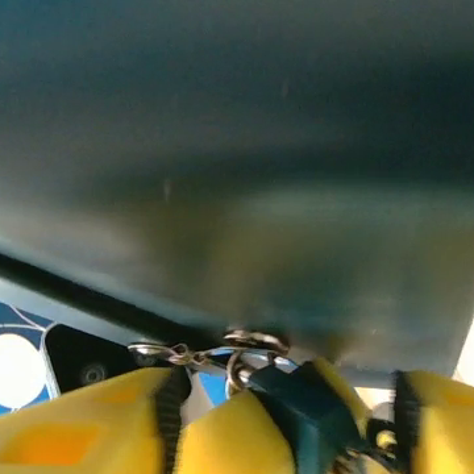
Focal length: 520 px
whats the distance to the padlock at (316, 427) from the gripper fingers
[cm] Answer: 0.8
